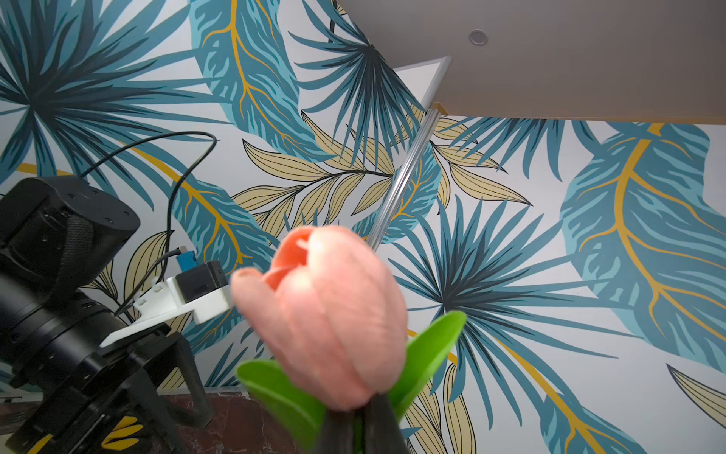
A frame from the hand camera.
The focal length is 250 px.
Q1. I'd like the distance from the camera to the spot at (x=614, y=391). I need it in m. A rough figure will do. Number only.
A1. 0.40

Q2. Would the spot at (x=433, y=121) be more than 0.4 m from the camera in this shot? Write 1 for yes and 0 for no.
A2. 1

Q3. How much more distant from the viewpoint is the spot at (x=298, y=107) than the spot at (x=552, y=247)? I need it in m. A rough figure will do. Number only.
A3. 0.10

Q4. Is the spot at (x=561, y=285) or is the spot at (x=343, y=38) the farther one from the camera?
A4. spot at (x=343, y=38)

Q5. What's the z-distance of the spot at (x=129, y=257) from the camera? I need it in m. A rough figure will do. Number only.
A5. 0.53

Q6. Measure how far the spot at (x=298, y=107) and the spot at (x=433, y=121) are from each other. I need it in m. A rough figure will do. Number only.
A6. 0.45

